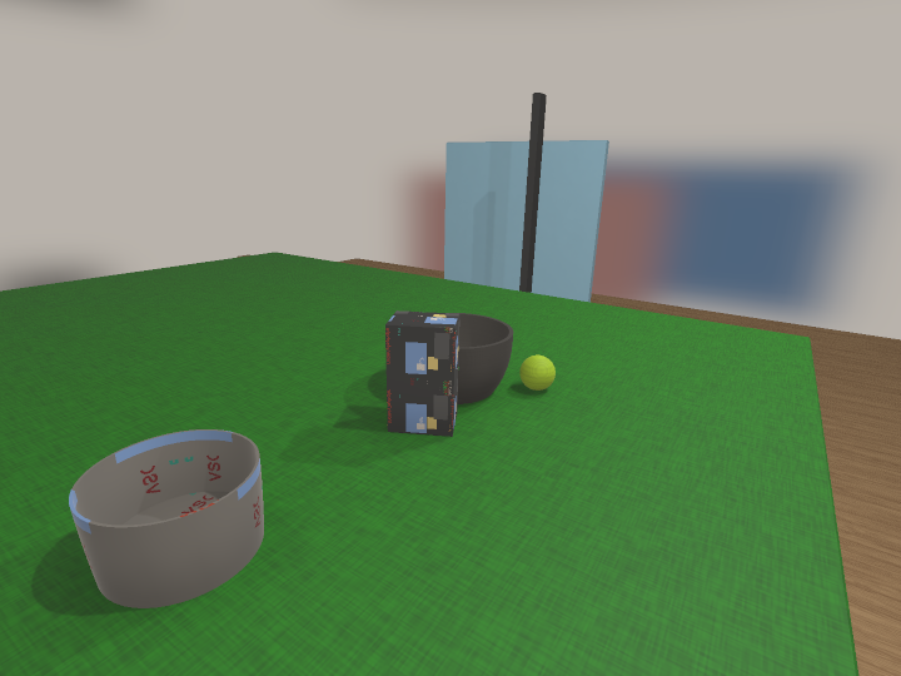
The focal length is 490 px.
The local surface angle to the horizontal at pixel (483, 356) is 88 degrees.
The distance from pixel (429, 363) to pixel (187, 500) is 21.0 centimetres.
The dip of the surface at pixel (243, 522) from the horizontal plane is 87 degrees.
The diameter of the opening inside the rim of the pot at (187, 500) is 9.7 centimetres.
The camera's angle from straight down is 71 degrees.
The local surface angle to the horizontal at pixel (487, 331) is 86 degrees.
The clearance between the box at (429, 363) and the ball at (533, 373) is 9.3 centimetres.
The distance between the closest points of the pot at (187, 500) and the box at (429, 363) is 13.6 centimetres.
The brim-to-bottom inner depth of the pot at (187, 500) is 4.9 centimetres.
